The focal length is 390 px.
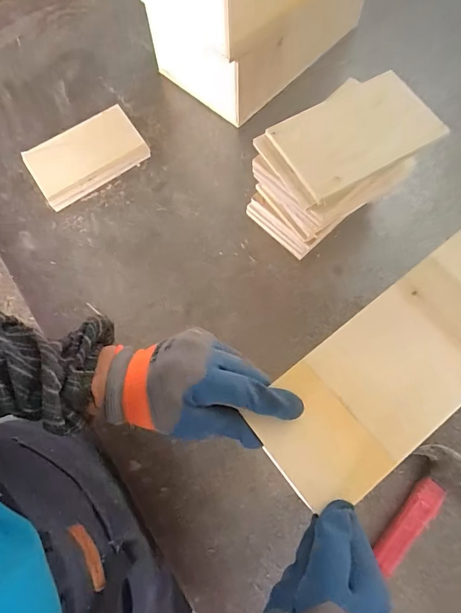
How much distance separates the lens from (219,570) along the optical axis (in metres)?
0.472

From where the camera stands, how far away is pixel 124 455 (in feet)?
1.700

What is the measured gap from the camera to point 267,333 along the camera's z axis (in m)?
0.568

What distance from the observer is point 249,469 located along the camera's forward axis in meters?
0.507

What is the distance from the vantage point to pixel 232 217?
62.8 centimetres

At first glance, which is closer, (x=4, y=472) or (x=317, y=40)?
(x=4, y=472)

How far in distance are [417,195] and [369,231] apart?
4.22 inches

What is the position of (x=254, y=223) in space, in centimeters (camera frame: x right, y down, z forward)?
(3.9, -13.3, 61.9)

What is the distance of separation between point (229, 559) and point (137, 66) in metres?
0.848

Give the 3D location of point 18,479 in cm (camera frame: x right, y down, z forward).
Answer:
(-20.2, 16.5, 36.9)

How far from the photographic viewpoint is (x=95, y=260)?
61.3cm

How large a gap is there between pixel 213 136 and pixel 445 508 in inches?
26.71

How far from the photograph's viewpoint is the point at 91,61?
2.537 ft

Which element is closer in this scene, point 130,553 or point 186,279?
point 130,553

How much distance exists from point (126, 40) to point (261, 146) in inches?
20.09

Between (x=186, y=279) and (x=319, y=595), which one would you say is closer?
(x=319, y=595)

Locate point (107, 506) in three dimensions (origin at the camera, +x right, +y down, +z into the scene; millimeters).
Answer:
(-143, 233, 449)

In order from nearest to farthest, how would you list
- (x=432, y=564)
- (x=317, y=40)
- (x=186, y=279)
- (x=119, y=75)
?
(x=432, y=564)
(x=186, y=279)
(x=317, y=40)
(x=119, y=75)

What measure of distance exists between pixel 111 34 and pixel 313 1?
0.416 metres

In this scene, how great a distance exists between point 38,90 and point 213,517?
78.6 centimetres

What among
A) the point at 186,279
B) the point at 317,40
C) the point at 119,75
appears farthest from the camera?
the point at 119,75

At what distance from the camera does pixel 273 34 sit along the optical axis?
1.939ft

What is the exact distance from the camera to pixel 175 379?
30.1cm
